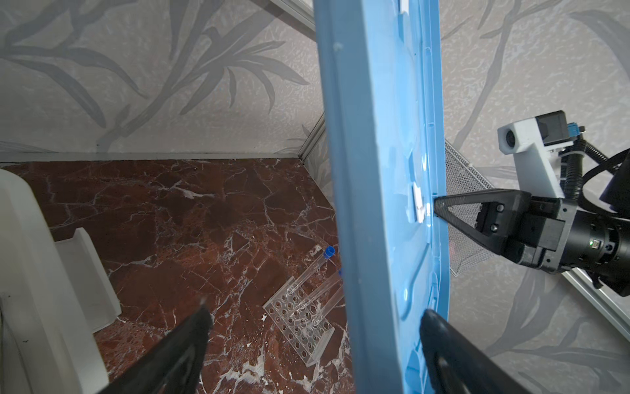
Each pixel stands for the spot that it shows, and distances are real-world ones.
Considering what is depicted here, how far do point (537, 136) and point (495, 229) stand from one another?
0.323 ft

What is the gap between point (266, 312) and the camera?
0.428 meters

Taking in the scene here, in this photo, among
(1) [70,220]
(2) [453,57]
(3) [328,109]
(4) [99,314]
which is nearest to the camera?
(3) [328,109]

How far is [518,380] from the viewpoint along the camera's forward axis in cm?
57.2

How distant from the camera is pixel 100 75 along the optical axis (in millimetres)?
369

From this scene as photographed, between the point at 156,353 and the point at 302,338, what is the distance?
424 mm

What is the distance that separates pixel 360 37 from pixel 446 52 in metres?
0.715

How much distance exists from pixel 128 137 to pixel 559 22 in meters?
0.939

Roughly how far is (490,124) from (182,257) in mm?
759

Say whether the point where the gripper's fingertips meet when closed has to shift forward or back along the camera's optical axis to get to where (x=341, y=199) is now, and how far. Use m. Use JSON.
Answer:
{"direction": "back", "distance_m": 0.024}

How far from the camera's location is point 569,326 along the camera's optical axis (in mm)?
498

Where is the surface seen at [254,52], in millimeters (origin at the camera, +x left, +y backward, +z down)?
(134, -501, -305)

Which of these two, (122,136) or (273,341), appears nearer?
(273,341)

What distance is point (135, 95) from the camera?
0.419 metres

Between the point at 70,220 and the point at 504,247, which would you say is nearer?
the point at 504,247

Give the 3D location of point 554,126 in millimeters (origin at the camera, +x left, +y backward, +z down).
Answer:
(-245, -224, -66)

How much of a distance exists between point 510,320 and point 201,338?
769mm

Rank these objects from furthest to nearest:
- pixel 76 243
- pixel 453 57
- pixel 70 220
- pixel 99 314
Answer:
pixel 453 57 → pixel 70 220 → pixel 76 243 → pixel 99 314

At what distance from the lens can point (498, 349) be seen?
0.592 m

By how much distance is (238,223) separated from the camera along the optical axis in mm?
515

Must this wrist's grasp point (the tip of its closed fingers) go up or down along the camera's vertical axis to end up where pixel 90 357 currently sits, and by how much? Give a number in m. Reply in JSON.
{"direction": "down", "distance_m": 0.058}

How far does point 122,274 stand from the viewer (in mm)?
336

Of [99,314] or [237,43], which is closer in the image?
[99,314]

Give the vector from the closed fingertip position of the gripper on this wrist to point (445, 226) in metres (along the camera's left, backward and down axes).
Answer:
(-0.160, -0.173, -0.017)

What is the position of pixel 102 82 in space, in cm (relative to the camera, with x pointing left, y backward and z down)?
(36.1, -37.7, -18.2)

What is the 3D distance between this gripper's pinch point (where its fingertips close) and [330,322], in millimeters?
455

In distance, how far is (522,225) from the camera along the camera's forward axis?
0.228 m
